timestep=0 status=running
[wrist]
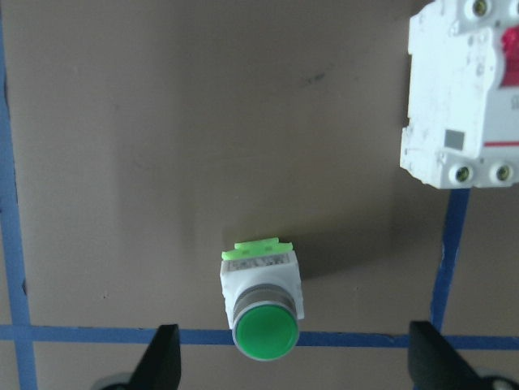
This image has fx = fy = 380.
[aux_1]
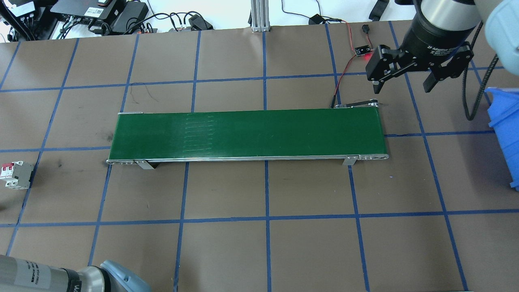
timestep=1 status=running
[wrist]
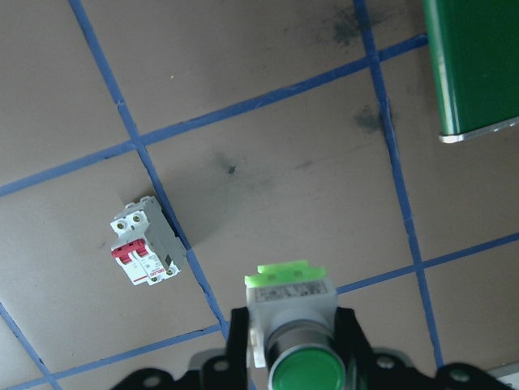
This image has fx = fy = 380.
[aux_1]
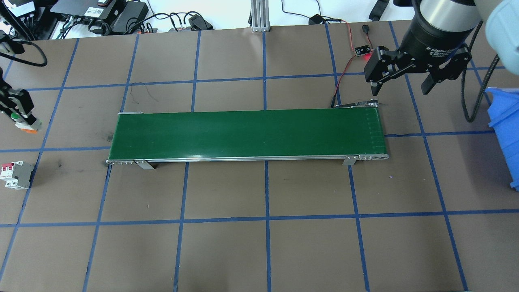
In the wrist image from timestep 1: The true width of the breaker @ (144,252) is 67 millimetres.
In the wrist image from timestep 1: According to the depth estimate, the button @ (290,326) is 140 millimetres from the camera.
